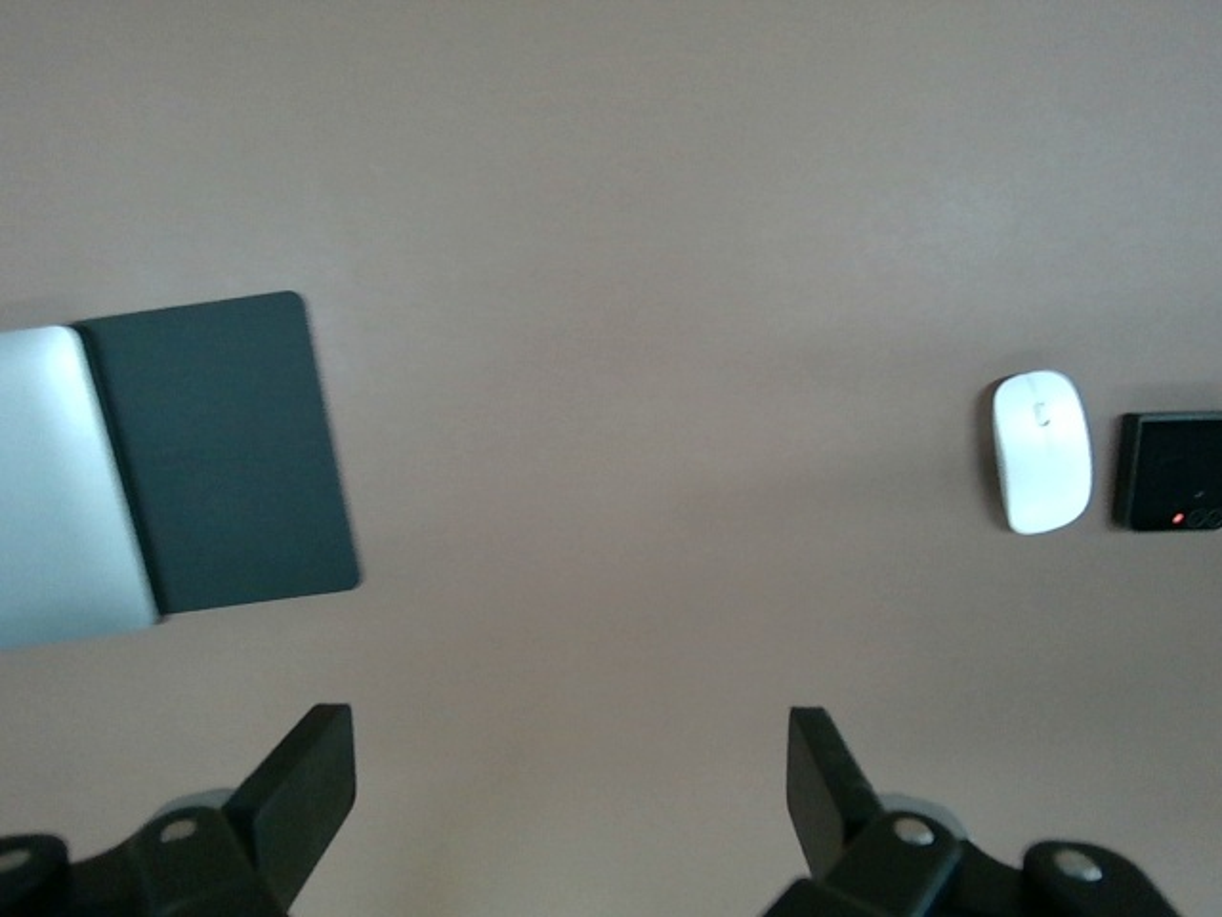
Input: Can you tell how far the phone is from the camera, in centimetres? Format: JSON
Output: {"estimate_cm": 50.8}
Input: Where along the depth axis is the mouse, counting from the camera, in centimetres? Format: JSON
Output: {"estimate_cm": 48.4}
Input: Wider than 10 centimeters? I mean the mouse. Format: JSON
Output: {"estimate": false}
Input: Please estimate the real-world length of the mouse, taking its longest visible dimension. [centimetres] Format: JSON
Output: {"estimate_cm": 11.0}
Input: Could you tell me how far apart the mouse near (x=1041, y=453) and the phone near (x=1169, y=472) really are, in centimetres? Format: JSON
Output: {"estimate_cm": 10.6}
